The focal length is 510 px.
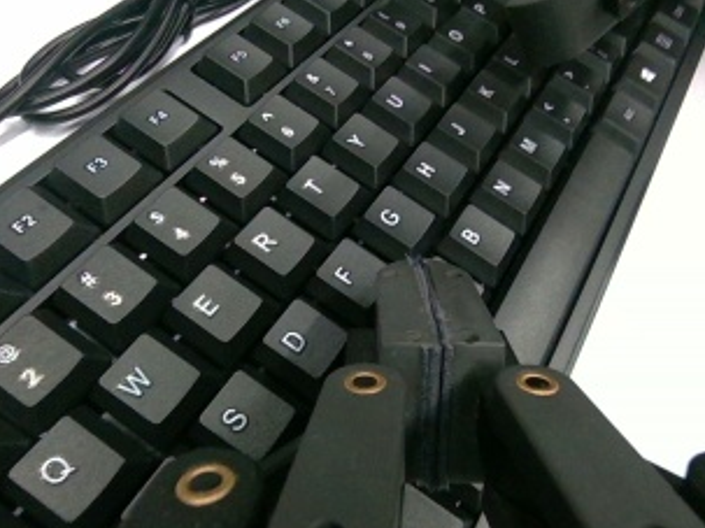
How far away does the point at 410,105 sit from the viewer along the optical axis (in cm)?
14.0

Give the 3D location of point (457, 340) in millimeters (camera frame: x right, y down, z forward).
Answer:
(15, 11, 73)

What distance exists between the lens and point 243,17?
0.480 ft

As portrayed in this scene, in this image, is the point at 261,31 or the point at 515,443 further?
the point at 261,31

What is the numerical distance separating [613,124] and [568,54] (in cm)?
2.9

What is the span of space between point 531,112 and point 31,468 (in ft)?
0.483

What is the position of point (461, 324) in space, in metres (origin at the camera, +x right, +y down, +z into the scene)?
(0.017, 0.009, 0.077)

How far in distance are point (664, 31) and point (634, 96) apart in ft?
0.148

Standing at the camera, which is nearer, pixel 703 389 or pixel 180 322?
pixel 180 322

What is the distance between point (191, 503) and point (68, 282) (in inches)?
2.62

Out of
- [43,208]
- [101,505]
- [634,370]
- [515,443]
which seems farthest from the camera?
[634,370]

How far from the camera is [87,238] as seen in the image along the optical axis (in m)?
0.109

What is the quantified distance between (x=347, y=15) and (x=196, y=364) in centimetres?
11.6

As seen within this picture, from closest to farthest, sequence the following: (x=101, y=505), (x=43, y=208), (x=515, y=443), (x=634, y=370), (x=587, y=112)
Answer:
1. (x=515, y=443)
2. (x=101, y=505)
3. (x=43, y=208)
4. (x=634, y=370)
5. (x=587, y=112)

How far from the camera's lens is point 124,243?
11.2 cm

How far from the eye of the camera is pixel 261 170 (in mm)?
121

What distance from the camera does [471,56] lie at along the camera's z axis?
155mm

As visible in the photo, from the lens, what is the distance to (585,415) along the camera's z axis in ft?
0.197

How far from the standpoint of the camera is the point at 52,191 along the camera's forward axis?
4.53 inches

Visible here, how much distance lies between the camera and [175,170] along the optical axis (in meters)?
0.122

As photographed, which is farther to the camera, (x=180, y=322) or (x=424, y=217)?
(x=424, y=217)

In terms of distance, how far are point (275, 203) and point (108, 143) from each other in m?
0.040

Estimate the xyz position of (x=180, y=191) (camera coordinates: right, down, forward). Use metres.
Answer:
(-0.038, -0.016, 0.115)
